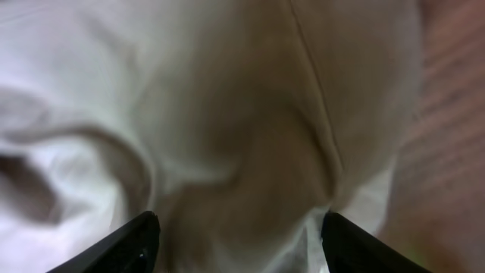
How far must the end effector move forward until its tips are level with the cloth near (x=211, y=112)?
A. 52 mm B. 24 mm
B.
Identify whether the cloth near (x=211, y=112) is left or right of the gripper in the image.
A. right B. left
B.
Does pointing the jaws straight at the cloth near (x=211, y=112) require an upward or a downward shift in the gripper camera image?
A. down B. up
B.
